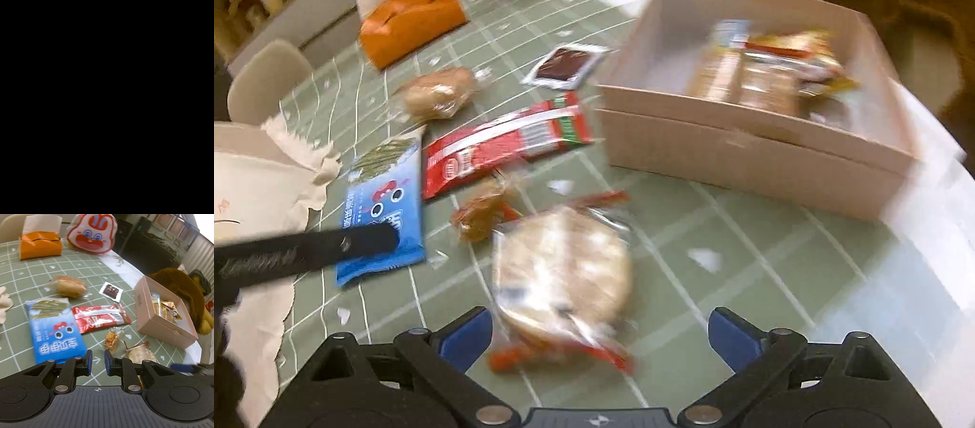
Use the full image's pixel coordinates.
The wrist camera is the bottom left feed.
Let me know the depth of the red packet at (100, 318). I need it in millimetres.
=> around 267 mm
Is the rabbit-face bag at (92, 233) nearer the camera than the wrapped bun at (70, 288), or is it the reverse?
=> the wrapped bun
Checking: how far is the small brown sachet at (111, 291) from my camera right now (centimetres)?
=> around 36.0 cm
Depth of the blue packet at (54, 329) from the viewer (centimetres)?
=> around 19.9 cm
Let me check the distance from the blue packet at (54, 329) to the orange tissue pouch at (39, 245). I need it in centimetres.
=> around 30.3 cm
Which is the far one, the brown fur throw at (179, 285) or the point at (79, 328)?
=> the brown fur throw at (179, 285)
